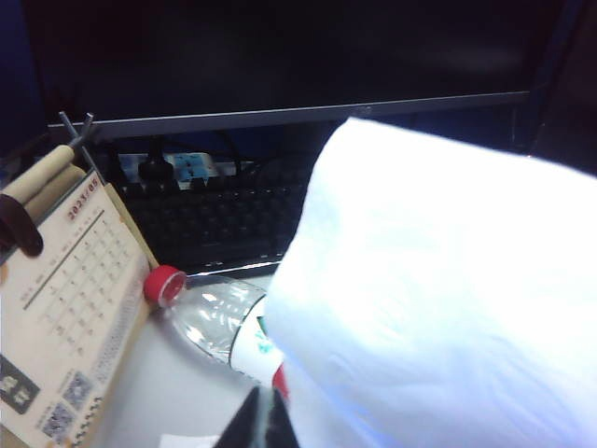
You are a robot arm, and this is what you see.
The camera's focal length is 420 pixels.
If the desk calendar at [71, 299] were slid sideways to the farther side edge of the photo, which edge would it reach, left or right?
right
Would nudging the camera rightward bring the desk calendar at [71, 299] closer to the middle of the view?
no
